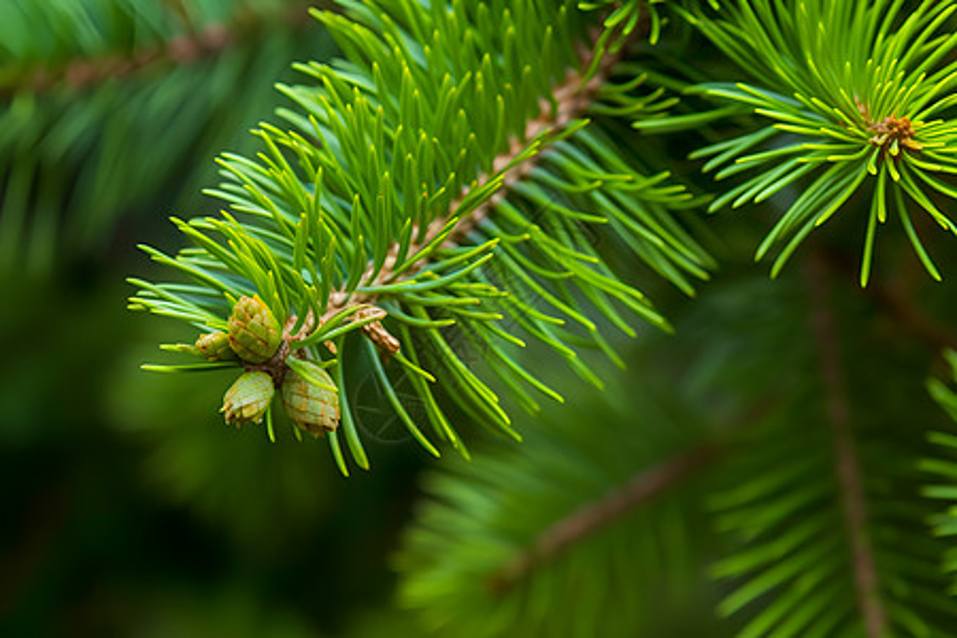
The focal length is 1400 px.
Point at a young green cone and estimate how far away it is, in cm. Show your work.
Location: (311, 400)
Edge pixels: (303, 362), (324, 430)
Size in pixels = √((324 − 303)² + (430 − 362)²) = 71 px
Physical size ≈ 1.1 cm
Depth = focal length × physical size / size in pixels = 1400 × 1.1 / 71 = 21.7 cm
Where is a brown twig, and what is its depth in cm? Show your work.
Location: (500, 162)
Edge pixels: (324, 317), (624, 47)
Size in pixels = √((624 − 324)² + (317 − 47)²) = 404 px
Physical size ≈ 7.1 cm
Depth = focal length × physical size / size in pixels = 1400 × 7.1 / 404 = 24.6 cm
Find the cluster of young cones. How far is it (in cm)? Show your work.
Location: (269, 371)
Edge pixels: (228, 328), (332, 430)
Size in pixels = √((332 − 228)² + (430 − 328)²) = 146 px
Physical size ≈ 2.1 cm
Depth = focal length × physical size / size in pixels = 1400 × 2.1 / 146 = 20.1 cm
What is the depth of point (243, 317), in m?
0.203
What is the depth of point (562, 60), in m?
0.246
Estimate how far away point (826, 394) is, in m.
0.327
